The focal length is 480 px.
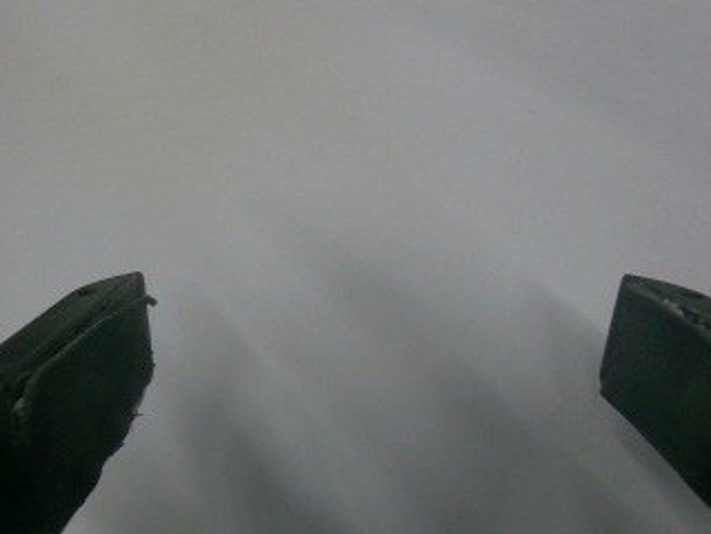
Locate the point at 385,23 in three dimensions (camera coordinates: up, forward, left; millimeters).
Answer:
(107, 213, -13)

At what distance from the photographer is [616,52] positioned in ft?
0.655

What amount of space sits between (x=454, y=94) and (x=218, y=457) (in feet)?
0.491

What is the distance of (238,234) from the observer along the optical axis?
0.149m

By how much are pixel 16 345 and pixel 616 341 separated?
9.5cm

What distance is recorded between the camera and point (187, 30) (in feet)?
0.697

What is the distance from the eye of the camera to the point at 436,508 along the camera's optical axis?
0.354 ft

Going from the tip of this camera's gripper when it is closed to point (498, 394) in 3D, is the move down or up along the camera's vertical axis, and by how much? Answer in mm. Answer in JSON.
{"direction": "down", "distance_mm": 25}

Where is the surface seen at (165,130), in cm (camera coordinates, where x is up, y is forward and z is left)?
(5.1, 17.6, 7.1)

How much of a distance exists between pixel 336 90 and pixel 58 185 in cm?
10.7

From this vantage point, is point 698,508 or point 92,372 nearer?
point 92,372

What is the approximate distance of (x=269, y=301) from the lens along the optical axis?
0.136 meters

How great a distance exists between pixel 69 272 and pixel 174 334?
42 millimetres

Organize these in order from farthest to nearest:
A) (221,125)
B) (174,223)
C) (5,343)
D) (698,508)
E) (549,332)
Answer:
(221,125)
(174,223)
(549,332)
(698,508)
(5,343)

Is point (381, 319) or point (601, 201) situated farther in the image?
point (601, 201)

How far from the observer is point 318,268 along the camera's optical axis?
0.468ft

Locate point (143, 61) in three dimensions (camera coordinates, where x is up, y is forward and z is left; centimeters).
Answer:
(8.8, 20.0, 9.1)

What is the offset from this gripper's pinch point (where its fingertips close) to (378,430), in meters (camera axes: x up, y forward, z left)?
(-0.033, 0.004, -0.004)

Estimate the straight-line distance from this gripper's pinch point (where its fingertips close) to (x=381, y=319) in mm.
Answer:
23

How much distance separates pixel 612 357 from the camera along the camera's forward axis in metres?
0.090

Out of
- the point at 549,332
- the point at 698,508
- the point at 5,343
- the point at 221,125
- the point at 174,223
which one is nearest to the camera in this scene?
the point at 5,343

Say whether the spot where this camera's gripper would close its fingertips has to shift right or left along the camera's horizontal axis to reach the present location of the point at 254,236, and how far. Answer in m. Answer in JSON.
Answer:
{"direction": "left", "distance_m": 0.033}

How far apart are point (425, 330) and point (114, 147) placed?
129 millimetres

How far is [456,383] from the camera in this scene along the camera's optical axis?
12.3 cm

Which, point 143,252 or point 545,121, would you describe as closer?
point 143,252

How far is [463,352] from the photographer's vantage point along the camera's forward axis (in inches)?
5.05
